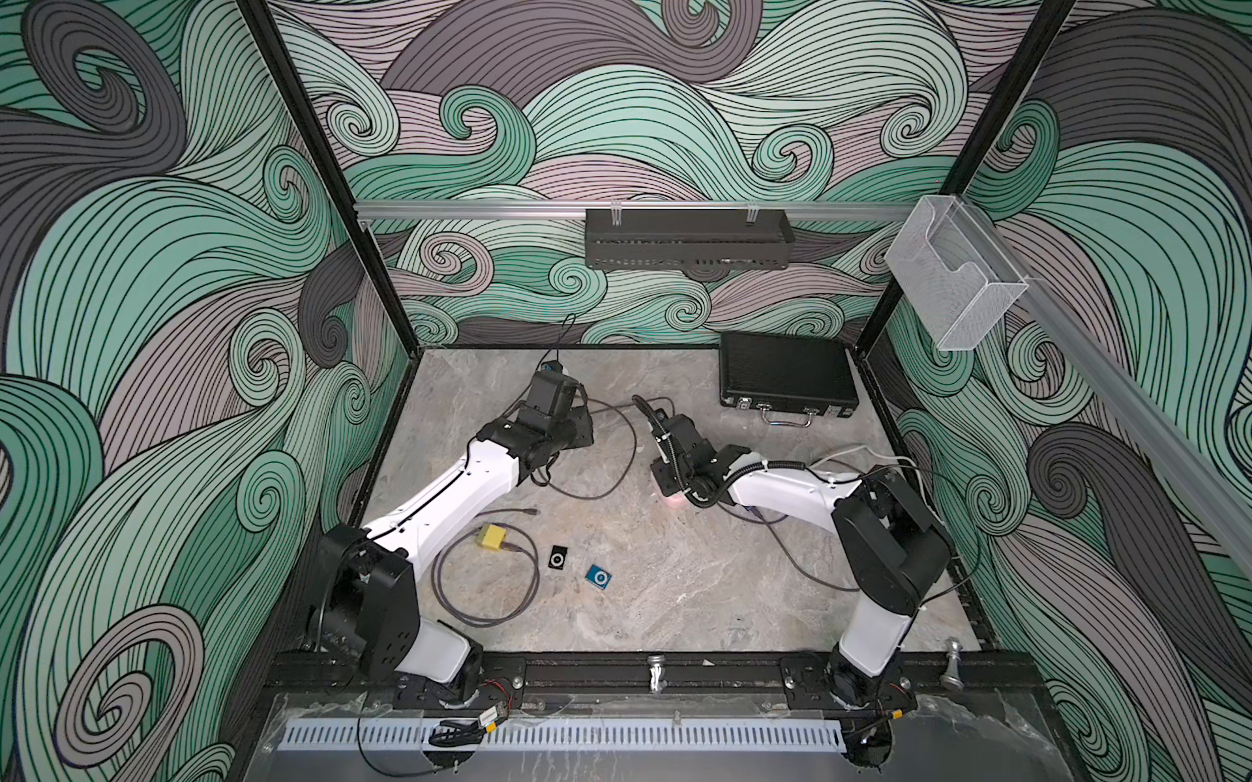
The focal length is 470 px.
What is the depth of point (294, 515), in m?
0.831
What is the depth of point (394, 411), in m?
1.164
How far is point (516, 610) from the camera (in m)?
0.821
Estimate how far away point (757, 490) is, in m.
0.609
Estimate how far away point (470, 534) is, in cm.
90.9
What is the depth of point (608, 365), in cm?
121.7
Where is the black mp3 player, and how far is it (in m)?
(558, 554), 0.875 m
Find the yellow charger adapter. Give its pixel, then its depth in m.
(493, 535), 0.891 m
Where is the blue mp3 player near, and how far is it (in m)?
(599, 576), 0.852 m
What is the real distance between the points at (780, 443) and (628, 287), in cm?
50.4
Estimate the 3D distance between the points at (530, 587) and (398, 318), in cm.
73.4
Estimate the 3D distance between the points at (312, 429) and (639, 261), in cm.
73.4
